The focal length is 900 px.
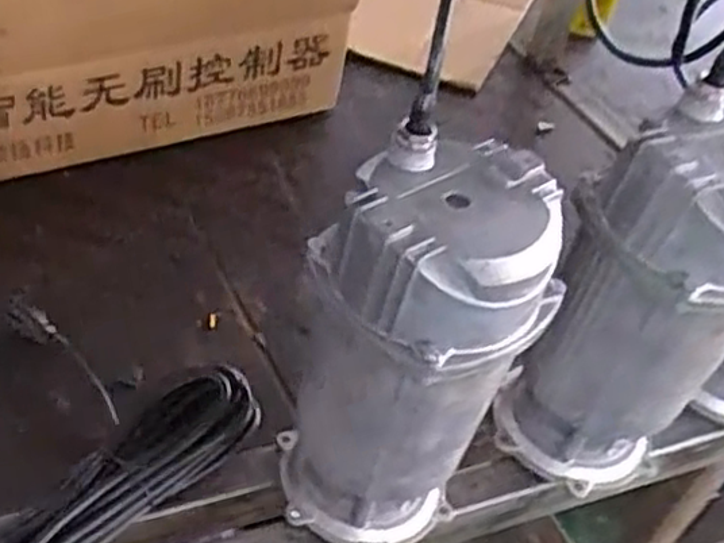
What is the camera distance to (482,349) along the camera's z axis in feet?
1.708

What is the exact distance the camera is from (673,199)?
57.0 centimetres

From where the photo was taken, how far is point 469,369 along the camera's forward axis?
521mm

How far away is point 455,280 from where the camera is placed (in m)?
0.487

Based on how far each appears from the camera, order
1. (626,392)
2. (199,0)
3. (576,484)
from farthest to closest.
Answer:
1. (199,0)
2. (576,484)
3. (626,392)

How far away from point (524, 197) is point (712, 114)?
16.1 centimetres

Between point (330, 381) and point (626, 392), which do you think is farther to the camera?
point (626, 392)

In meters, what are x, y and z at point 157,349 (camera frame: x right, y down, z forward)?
(-0.189, 0.072, 0.814)

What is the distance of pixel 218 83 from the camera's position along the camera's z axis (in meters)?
0.972

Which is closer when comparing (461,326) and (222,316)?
(461,326)

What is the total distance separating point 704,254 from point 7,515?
1.623 ft

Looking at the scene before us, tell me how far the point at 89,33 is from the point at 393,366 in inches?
19.24

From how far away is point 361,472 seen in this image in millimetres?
611

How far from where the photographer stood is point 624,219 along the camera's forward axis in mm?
608

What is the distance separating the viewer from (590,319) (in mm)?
646

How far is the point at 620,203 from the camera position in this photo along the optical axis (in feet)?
2.000

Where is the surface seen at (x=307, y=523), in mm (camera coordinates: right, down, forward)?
(-42, 191, 677)

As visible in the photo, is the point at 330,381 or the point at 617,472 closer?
the point at 330,381

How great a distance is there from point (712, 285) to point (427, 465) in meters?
0.202

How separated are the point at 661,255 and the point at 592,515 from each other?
1.151m

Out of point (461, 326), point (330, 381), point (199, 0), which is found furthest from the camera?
point (199, 0)

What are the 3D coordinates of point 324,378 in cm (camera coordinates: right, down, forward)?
(-2.4, 6.8, 57.1)

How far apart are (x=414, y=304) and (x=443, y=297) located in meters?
0.016
